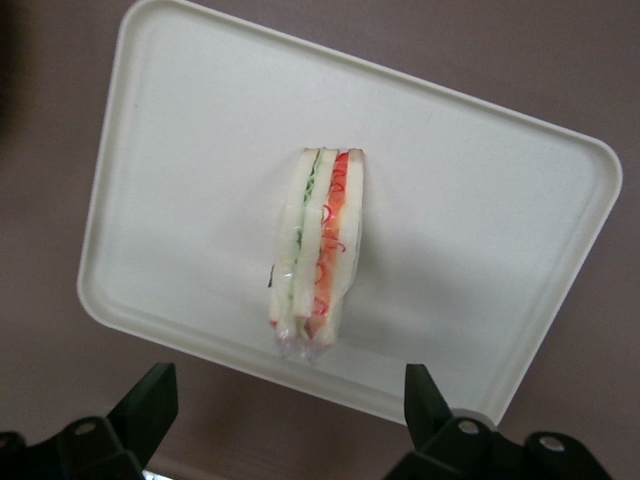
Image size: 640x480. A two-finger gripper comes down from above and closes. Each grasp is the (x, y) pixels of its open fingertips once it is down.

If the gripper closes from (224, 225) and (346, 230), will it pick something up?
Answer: No

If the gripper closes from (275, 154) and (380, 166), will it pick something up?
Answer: No

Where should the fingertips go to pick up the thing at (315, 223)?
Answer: [[260, 244], [375, 254]]

